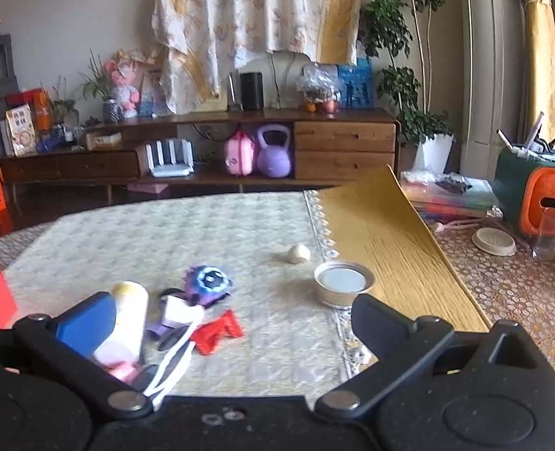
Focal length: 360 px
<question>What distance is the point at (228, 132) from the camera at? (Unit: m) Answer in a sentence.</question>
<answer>The picture puts the point at (228, 132) at a depth of 2.08 m.</answer>
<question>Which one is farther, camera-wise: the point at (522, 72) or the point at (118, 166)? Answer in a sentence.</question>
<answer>Given the point at (522, 72) and the point at (118, 166), the farther one from the lens is the point at (118, 166).</answer>
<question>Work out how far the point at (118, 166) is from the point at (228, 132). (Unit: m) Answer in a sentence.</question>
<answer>The estimated distance from the point at (228, 132) to the point at (118, 166) is 0.67 m.</answer>
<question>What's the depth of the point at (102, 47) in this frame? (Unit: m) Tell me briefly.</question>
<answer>The point at (102, 47) sits 1.89 m from the camera.</answer>
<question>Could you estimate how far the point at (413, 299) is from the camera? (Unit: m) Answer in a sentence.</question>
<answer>The range from the camera to the point at (413, 299) is 0.43 m.</answer>
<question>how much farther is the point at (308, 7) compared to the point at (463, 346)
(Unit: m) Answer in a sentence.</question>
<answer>Compared with the point at (463, 346), the point at (308, 7) is farther from the lens by 1.56 m.</answer>
